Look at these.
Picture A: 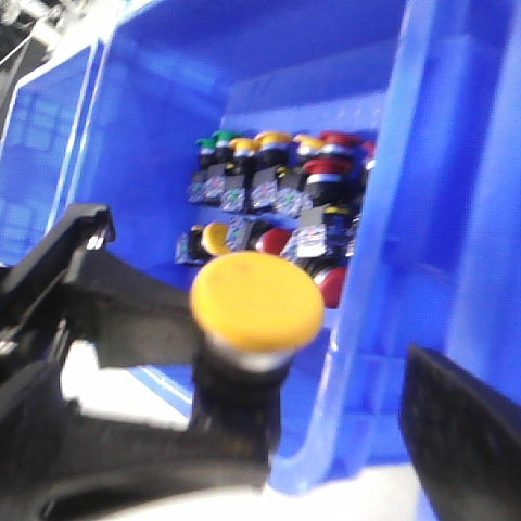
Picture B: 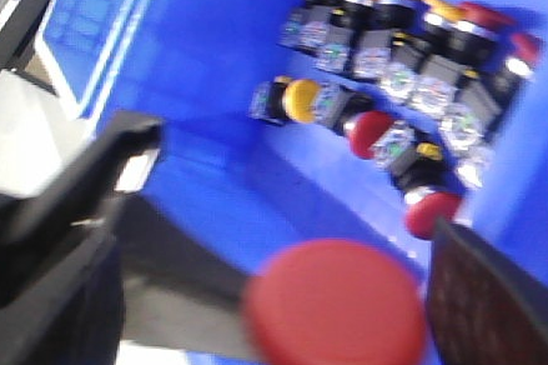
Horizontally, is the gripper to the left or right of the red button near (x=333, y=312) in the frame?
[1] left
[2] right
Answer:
1
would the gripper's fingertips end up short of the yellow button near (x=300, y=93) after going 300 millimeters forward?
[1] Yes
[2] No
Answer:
1
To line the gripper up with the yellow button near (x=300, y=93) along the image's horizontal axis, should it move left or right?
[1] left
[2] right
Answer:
2
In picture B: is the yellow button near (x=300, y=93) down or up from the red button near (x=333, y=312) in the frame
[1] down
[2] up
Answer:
2
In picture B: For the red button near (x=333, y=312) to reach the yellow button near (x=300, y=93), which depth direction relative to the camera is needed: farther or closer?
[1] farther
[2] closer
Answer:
1
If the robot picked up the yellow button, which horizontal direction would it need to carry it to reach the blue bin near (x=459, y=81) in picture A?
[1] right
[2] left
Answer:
1
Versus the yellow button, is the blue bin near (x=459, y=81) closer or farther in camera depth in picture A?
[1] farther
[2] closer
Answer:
1
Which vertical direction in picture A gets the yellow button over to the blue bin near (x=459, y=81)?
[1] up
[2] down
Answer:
1
